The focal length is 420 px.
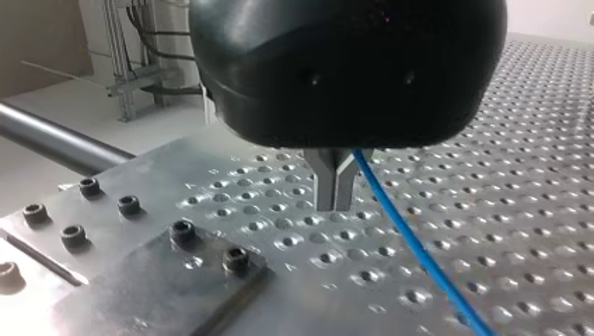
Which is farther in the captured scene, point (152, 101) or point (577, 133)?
point (152, 101)

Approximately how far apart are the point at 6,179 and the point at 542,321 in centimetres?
175.1

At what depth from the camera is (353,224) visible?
21.4cm

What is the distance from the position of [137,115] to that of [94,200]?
193.8cm

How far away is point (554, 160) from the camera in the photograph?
0.289 meters

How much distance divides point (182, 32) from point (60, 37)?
835 millimetres

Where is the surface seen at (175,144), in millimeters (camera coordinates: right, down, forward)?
(-83, -24, 281)

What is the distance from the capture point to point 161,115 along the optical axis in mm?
2022

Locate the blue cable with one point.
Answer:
(412, 242)

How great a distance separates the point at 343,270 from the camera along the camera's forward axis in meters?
0.185

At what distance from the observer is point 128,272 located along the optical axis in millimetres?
172

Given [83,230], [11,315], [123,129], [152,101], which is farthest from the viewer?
[152,101]

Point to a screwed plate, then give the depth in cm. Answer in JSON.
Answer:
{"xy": [161, 279], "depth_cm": 16.9}

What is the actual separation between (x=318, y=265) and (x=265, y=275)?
24 millimetres

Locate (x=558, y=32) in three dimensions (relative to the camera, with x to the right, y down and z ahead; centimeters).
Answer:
(61.2, -35.5, 101.8)

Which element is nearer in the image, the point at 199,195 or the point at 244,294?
the point at 244,294

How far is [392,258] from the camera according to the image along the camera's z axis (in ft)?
0.635

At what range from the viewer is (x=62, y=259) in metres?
0.183

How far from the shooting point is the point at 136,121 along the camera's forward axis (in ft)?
6.426
